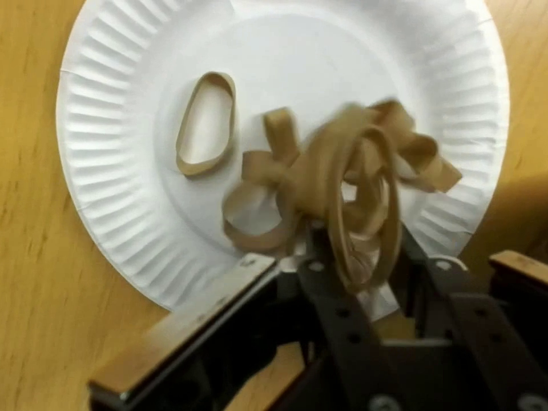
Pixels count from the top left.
- Please report the distance between the lens and pixel (460, 319). Give it in meters.
- 0.099 m from the camera.
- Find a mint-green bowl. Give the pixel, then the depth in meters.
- This image doesn't seem to have a mint-green bowl in it.
- Estimate how far from the lens the plate at (99, 125) is. Give it in meters.
- Roughly 0.213 m from the viewpoint.
